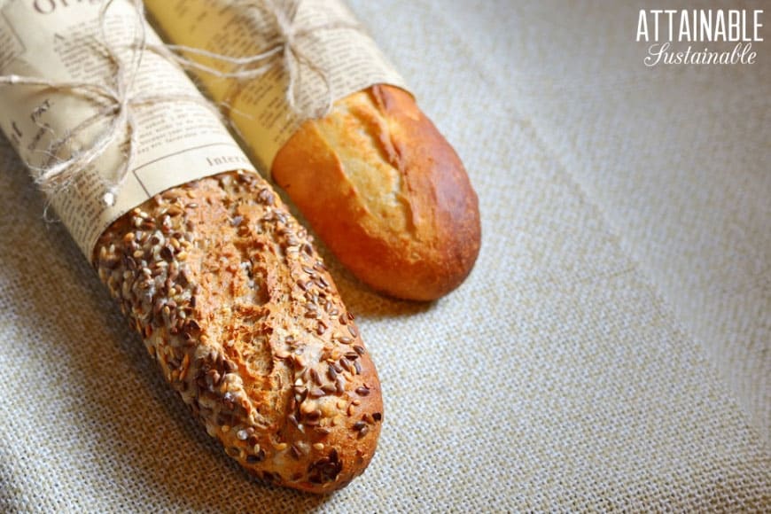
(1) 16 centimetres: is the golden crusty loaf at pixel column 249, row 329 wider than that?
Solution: No.
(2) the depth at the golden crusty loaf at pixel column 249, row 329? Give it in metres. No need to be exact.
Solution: 0.50
